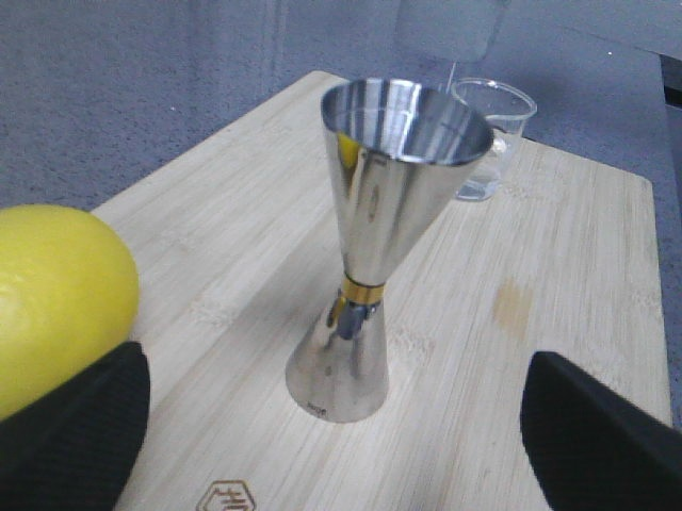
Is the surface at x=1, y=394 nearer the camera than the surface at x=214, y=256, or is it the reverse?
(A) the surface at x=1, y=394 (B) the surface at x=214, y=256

A

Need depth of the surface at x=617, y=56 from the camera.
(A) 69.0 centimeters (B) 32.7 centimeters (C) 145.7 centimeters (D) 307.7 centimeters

A

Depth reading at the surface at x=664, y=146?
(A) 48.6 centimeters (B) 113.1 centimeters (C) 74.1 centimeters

A

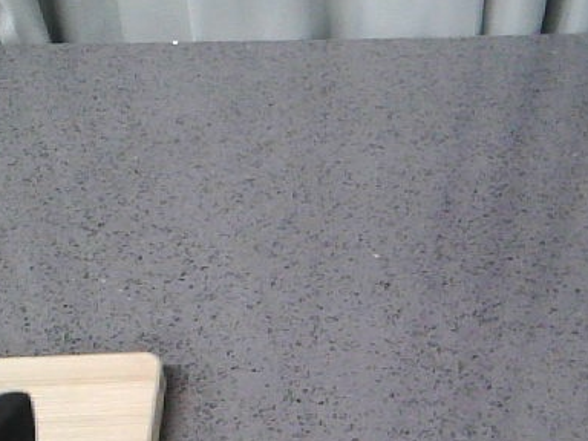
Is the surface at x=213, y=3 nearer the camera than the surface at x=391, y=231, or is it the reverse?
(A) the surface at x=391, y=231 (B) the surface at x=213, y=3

A

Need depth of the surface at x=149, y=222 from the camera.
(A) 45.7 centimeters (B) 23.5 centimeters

A

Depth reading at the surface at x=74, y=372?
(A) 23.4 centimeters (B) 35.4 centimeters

B

